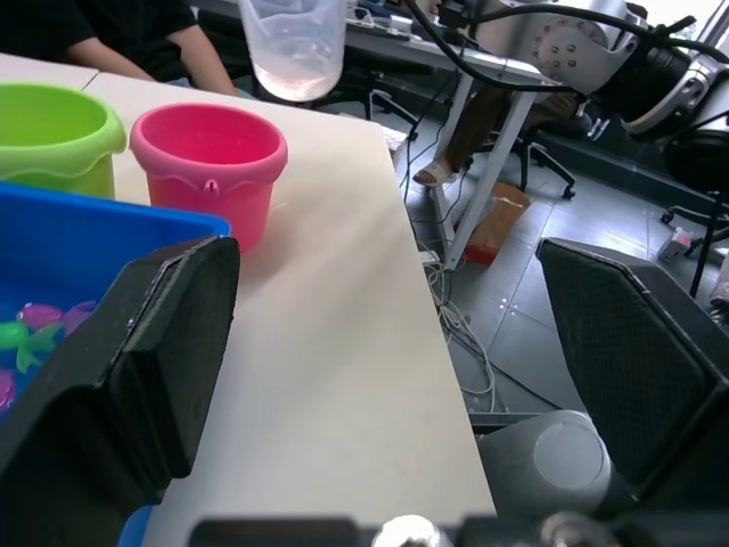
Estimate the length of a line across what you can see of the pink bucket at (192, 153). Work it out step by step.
True size ≈ 10.7 cm
Edges: (135, 123), (270, 194)
Size in pixels = √((270 − 135)² + (194 − 123)²) = 153 px
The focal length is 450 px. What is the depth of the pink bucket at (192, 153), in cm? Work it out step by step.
Distance from the camera = focal length × true size ÷ size in pixels = 450 × 10.7 ÷ 153 = 31.5 cm
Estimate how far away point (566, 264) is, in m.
0.089
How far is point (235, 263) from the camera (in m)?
0.098
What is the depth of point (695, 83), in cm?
30.1
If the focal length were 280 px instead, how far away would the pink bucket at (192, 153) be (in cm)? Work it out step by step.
Distance from the camera = focal length × true size ÷ size in pixels = 280 × 10.7 ÷ 153 = 19.6 cm
